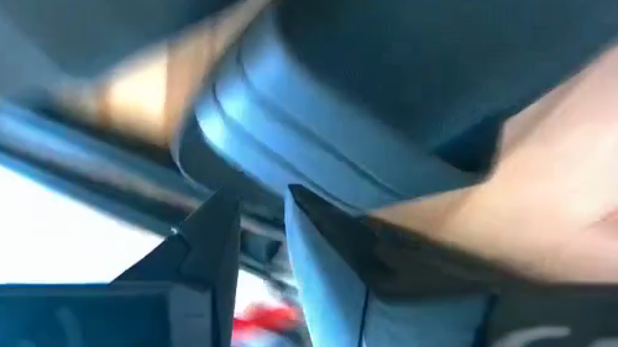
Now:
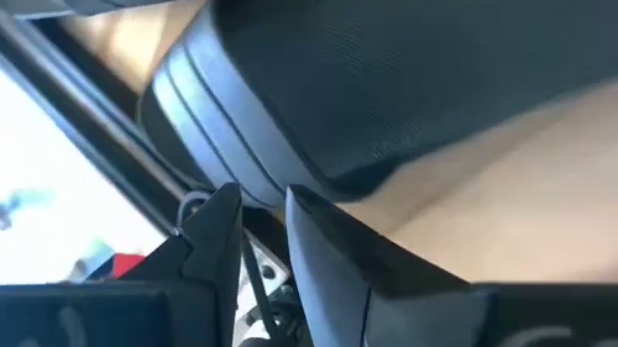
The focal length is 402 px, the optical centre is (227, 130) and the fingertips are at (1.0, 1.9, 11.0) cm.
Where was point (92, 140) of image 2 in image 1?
[115, 198]
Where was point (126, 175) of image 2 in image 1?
[168, 223]
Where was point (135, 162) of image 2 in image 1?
[177, 208]
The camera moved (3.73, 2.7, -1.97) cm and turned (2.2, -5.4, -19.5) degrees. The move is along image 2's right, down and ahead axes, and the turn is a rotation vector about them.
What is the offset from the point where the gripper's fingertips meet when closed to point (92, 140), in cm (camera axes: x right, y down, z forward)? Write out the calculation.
Same point in image 1: (115, 198)
Lens distortion: small
Without the rotation = (115, 198) rotated by (-2.2, 5.4, 19.5) degrees = (135, 178)
Shift in x = 135 − 92 = 43 px
Pixels from centre = 135 − 227 = -92 px
Depth = (focal length × move right − pixels from centre × move ahead) ÷ shift = (402 × 3.73 − (-92) × (-1.97)) ÷ 43 = (1499.46 − 181.24) ÷ 43 = 1318.22 ÷ 43 = 30.7 cm
Right of the camera = (x − centre x) × depth ÷ focal length = (92 − 227) × 30.7 ÷ 402 = -10.3 cm
Down from the camera = (y − centre y) × depth ÷ focal length = (140 − 130) × 30.7 ÷ 402 = 0.8 cm
From the fingertips = (right, down, depth) − fingertips = (-10.3, 0.8, 30.7) − (1.0, 1.9, 11.0) = (-11.3, -1.1, 19.7) cm
Between the fingers? no
